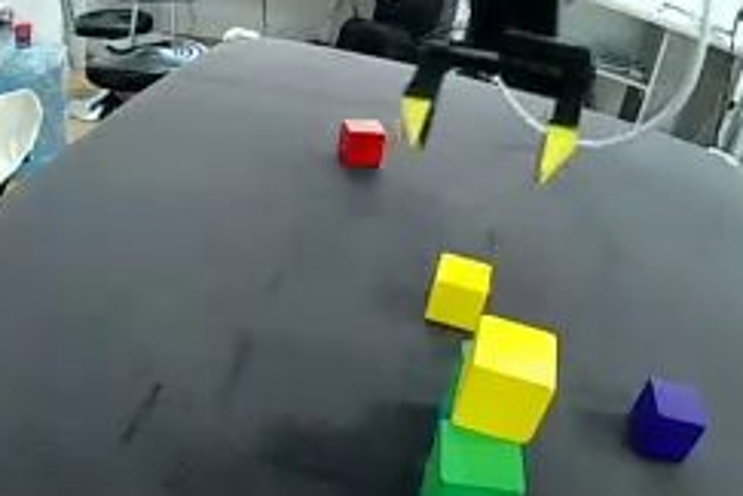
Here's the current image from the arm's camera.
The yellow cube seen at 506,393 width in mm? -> About 32 mm across.
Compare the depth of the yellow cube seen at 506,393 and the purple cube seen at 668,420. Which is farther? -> Probably the purple cube.
